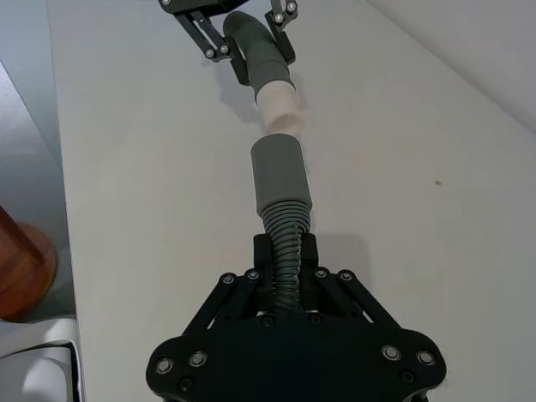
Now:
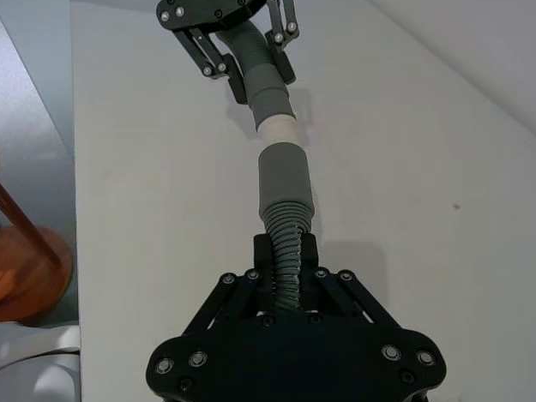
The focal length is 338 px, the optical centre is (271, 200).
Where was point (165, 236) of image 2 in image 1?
[164, 219]
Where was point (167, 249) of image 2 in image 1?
[166, 231]
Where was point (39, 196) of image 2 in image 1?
[17, 191]
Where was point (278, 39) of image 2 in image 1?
[278, 19]
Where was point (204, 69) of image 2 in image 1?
[206, 52]
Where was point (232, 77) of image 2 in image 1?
[234, 58]
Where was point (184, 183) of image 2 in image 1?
[180, 168]
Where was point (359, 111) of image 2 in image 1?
[349, 97]
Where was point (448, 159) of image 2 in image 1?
[435, 142]
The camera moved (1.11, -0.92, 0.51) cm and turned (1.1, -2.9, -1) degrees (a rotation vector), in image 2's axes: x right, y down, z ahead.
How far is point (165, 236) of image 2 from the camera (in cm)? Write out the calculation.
Same point in image 1: (164, 219)
Lens distortion: small
With the camera's turn undone = (164, 219) rotated by (-1.1, 2.9, 1) degrees = (182, 223)
Disparity in x = 182 − 165 = 17 px
Pixels from centre = 182 − 271 = -89 px
Depth = (focal length × move right − pixels from centre × move ahead) / disparity = (338 × 1.11 − (-89) × 0.51) / 17 = (375.18 − (-45.39)) / 17 = 420.57 / 17 = 24.7 cm
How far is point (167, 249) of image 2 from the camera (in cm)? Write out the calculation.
Same point in image 1: (166, 231)
Lens distortion: small
With the camera's turn undone = (166, 231) rotated by (-1.1, 2.9, 1) degrees = (184, 235)
Disparity in x = 184 − 167 = 17 px
Pixels from centre = 184 − 271 = -87 px
Depth = (focal length × move right − pixels from centre × move ahead) / disparity = (338 × 1.11 − (-87) × 0.51) / 17 = (375.18 − (-44.37)) / 17 = 419.55 / 17 = 24.7 cm
